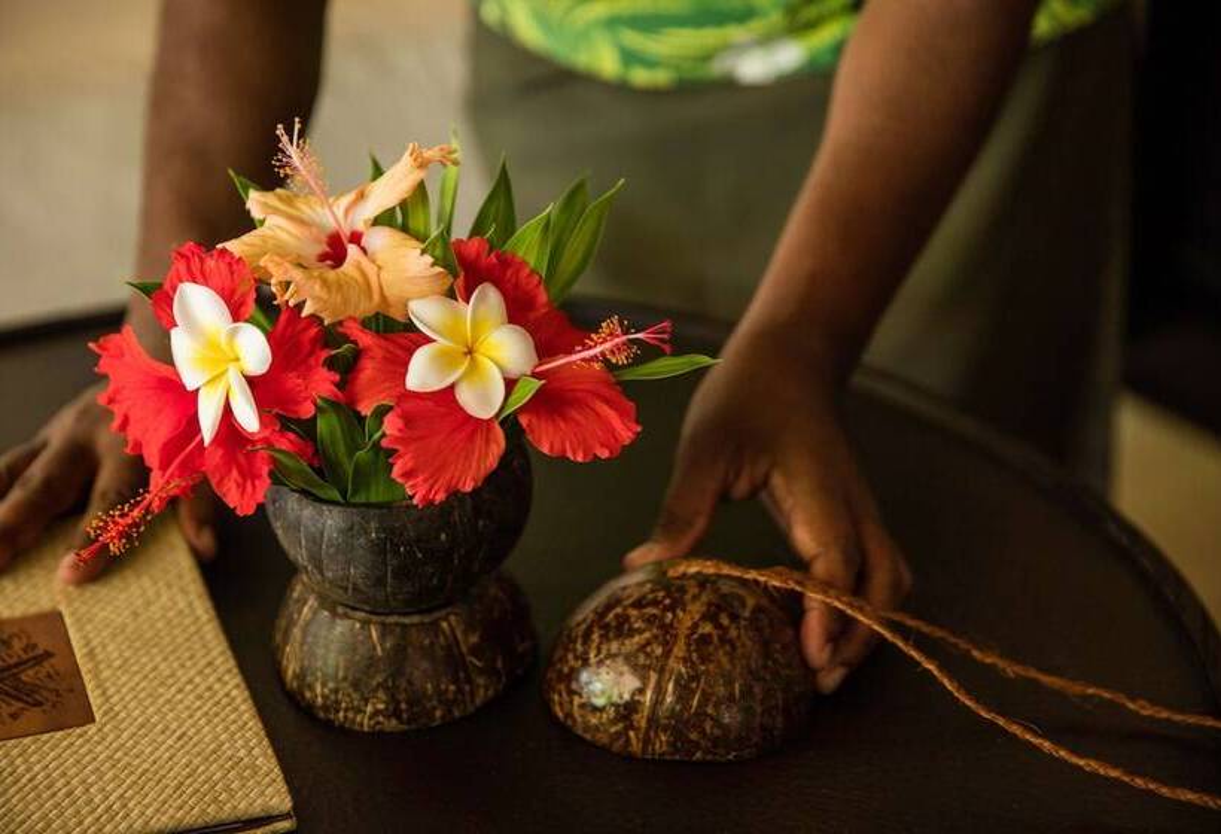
- How distant is the red hibiscus flower located at (442, 405) from the coconut shell vase located at (404, 602)?
- 12.3 centimeters
- How distant is the pedestal base of vase located at (402, 657) from the carved coconut bowl located at (681, 667)?
- 12.4 centimeters
- How distant is the flower arrangement located at (373, 347) from the point at (789, 428)?
- 28.4 centimeters
- How distant is the point at (204, 212) from the point at (483, 320)?
- 40.5 centimeters
